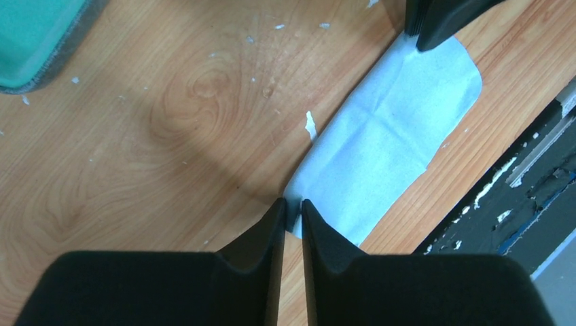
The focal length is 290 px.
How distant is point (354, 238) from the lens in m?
0.175

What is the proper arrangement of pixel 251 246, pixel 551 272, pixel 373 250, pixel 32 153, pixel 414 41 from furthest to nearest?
pixel 551 272, pixel 373 250, pixel 414 41, pixel 32 153, pixel 251 246

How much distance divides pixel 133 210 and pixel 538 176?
0.886 ft

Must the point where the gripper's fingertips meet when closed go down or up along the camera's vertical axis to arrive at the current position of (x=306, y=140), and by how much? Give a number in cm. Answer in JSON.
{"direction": "up", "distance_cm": 3.1}

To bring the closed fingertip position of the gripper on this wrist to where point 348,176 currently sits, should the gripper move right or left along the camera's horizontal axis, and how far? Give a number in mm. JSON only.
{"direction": "right", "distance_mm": 30}

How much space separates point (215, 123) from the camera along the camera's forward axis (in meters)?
0.130

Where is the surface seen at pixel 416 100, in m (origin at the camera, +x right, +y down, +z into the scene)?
(0.066, -0.035, 0.156)

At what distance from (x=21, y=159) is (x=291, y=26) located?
119mm

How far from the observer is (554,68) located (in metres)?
0.186

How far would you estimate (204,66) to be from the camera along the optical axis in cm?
12.1

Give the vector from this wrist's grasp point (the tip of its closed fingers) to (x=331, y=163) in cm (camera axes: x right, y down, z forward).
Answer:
(2.1, -2.0, 0.3)

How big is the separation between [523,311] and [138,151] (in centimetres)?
13.0

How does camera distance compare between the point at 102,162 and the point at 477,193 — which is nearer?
the point at 102,162

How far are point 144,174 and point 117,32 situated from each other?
2.22 inches

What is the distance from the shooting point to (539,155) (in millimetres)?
210

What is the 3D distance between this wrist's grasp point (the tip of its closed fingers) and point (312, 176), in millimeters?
17

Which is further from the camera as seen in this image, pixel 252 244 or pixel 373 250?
pixel 373 250

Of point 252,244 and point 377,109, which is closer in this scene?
point 252,244

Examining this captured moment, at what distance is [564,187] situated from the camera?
22.5cm

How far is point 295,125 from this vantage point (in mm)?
142

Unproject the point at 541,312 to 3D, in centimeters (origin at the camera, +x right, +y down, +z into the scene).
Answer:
(2.5, 1.5, 3.0)

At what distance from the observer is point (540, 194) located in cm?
22.2

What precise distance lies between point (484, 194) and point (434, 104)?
0.291ft

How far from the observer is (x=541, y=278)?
0.259m

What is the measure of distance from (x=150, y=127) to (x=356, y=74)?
97mm

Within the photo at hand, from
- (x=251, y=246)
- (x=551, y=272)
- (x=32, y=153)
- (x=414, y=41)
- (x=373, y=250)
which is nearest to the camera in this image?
(x=251, y=246)

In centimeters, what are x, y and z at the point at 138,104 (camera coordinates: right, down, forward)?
(-6.2, -2.5, 11.7)
